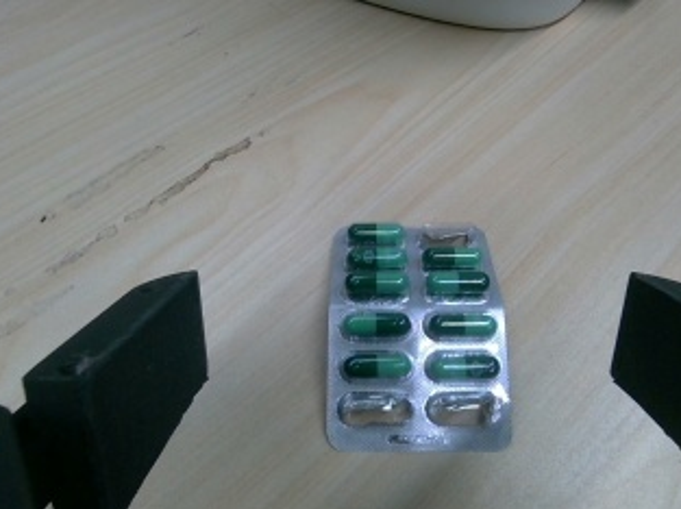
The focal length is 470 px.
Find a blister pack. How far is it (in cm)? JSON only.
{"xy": [416, 375], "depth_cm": 15.3}
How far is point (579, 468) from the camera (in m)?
0.15
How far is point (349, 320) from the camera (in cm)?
15.8
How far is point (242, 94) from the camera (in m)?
0.22
